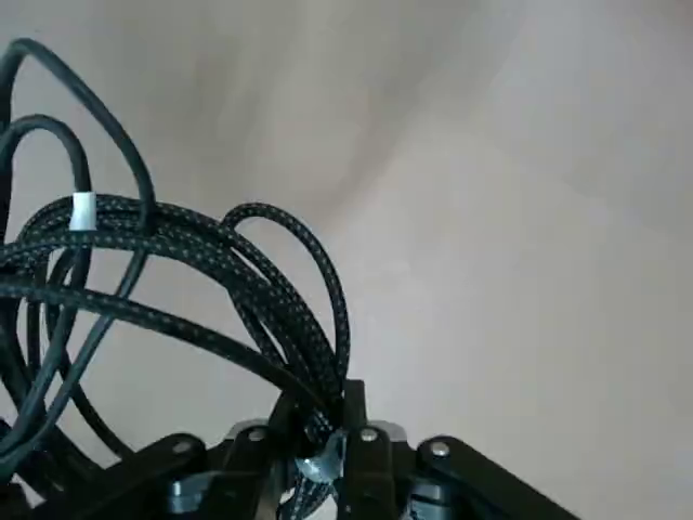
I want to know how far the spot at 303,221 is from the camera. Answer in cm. 34.0 centimeters from the camera.
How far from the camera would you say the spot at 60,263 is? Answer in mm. Roughly 135 millimeters.
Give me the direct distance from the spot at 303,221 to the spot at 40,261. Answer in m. roughly 0.227 meters
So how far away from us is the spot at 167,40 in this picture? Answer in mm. Its depth is about 309 millimeters.
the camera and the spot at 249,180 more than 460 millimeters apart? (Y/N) N
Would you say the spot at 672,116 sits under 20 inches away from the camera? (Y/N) Y
